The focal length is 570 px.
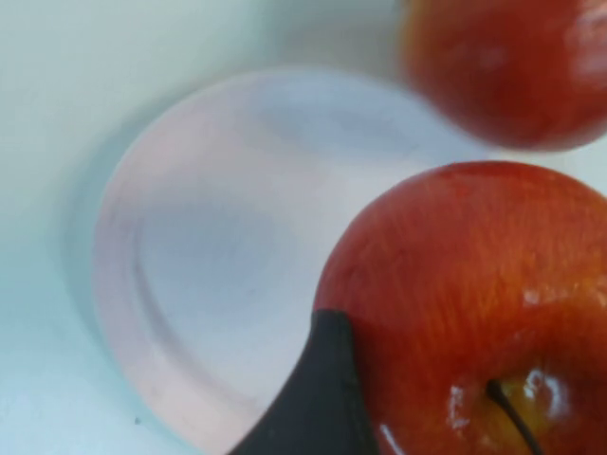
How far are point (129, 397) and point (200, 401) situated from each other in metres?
0.039

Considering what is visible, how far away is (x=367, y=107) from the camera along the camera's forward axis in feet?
0.750

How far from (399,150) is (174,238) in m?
0.105

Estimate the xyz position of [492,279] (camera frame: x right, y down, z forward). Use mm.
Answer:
(33, 7, 98)

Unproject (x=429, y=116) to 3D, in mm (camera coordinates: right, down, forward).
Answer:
(49, -48, 222)

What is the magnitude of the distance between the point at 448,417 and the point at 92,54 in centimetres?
21.3

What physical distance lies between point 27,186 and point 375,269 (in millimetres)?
211

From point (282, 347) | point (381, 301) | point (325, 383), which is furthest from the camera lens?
point (282, 347)

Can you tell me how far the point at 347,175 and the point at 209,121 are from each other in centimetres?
6.1

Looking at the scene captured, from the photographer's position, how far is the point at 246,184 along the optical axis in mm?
246

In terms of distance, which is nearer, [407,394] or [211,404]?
[407,394]

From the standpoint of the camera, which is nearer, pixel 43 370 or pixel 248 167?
pixel 248 167

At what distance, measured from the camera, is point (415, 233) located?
105mm

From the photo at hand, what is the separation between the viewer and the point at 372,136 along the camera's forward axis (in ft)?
0.762

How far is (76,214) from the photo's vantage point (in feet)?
0.865

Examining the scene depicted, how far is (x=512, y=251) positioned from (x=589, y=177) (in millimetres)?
156

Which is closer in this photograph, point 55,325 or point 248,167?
point 248,167

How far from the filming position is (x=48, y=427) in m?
0.297

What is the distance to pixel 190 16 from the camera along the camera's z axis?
0.234m

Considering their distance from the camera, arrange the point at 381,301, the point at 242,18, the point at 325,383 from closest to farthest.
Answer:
the point at 325,383 → the point at 381,301 → the point at 242,18

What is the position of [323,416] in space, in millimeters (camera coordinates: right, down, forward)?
(3, 22, 73)

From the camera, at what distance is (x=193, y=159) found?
9.62 inches

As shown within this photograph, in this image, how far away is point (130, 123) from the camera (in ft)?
0.816
